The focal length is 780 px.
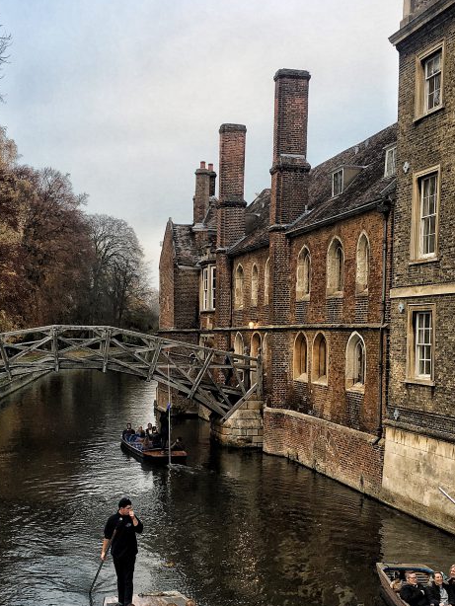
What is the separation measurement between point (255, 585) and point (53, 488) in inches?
378

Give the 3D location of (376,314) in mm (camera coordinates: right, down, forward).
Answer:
(3968, 314, 20949)

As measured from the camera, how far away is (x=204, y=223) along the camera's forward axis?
41409mm

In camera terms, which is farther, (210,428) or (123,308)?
(123,308)

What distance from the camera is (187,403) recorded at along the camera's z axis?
39393 millimetres

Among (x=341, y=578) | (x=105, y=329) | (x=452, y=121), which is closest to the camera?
(x=341, y=578)

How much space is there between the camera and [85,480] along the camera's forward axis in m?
22.9

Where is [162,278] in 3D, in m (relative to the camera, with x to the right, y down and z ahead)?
(-3.64, -1.32, 44.12)

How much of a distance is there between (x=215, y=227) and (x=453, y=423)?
24.3 m

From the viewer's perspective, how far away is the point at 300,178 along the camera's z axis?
2787cm

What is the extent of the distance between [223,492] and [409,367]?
6.58 metres

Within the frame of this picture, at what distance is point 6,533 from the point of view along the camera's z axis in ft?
56.4

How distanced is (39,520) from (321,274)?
11712 millimetres

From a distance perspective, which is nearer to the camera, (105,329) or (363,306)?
(363,306)

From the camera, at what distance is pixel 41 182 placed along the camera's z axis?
205ft

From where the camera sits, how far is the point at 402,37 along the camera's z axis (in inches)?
750

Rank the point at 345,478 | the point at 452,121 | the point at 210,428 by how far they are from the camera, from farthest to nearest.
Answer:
1. the point at 210,428
2. the point at 345,478
3. the point at 452,121

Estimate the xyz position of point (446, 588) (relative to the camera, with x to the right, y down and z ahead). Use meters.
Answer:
(3.32, 4.31, 11.49)

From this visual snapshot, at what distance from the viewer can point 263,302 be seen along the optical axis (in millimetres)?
30184

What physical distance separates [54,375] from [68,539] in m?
54.5

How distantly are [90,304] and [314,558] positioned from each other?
201 feet

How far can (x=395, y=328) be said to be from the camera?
62.6 ft

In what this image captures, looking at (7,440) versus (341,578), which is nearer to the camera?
(341,578)
